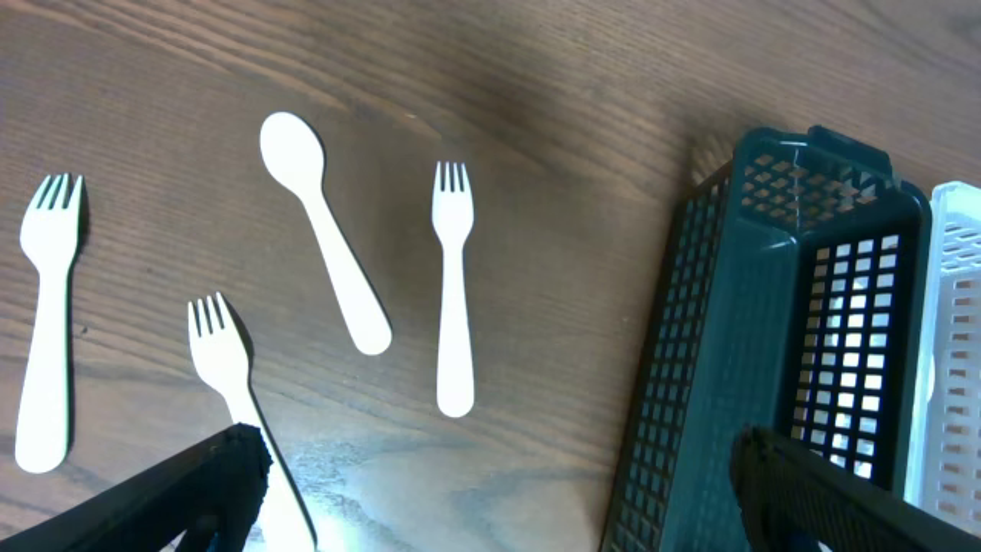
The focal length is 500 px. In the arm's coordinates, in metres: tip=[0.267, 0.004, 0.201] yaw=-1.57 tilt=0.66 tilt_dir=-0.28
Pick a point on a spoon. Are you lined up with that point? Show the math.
Spoon: pixel (292, 147)
Spot straight below the gripper: (419, 390)
Gap right in the picture ≈ -0.084 m
Gap up in the picture ≈ 0.146 m
Picture right, in the arm's axes = (cos(yaw), sin(yaw)) = (cos(-1.57), sin(-1.57)) = (0.001, -1.000)
Picture up, in the arm's axes = (-sin(yaw), cos(yaw)) = (1.000, 0.001)
Move = gap right × picture right + gap up × picture up = -0.084 × (0.001, -1.000) + 0.146 × (1.000, 0.001) = (0.146, 0.084) m
New position = tip + move = (0.267, 0.004) + (0.146, 0.084) = (0.413, 0.088) m
Length of the move = √(0.146² + 0.084²) = 0.168 m
Lined up (within 0.02 m)? 0.168 ≥ 0.02, so no
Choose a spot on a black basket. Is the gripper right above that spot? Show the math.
Black basket: pixel (785, 335)
Spot straight below the gripper: (419, 390)
Gap right in the picture ≈ 0.253 m
Gap up in the picture ≈ 0.039 m
Picture right, in the arm's axes = (cos(yaw), sin(yaw)) = (cos(-1.57), sin(-1.57)) = (0.001, -1.000)
Picture up, in the arm's axes = (-sin(yaw), cos(yaw)) = (1.000, 0.001)
Move = gap right × picture right + gap up × picture up = 0.253 × (0.001, -1.000) + 0.039 × (1.000, 0.001) = (0.039, -0.253) m
New position = tip + move = (0.267, 0.004) + (0.039, -0.253) = (0.306, -0.249) m
Length of the move = √(0.039² + (-0.253)²) = 0.256 m
Lined up (within 0.02 m)? 0.256 ≥ 0.02, so no
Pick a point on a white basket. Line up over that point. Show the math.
White basket: pixel (944, 439)
Spot straight below the gripper: (419, 390)
Gap right in the picture ≈ 0.371 m
Gap up in the picture ≈ -0.033 m
Picture right, in the arm's axes = (cos(yaw), sin(yaw)) = (cos(-1.57), sin(-1.57)) = (0.001, -1.000)
Picture up, in the arm's axes = (-sin(yaw), cos(yaw)) = (1.000, 0.001)
Move = gap right × picture right + gap up × picture up = 0.371 × (0.001, -1.000) + (-0.033) × (1.000, 0.001) = (-0.033, -0.371) m
New position = tip + move = (0.267, 0.004) + (-0.033, -0.371) = (0.234, -0.367) m
Length of the move = √((-0.033)² + (-0.371)²) = 0.372 m
Lined up to begin with (within 0.02 m)? 0.372 ≥ 0.02, so no
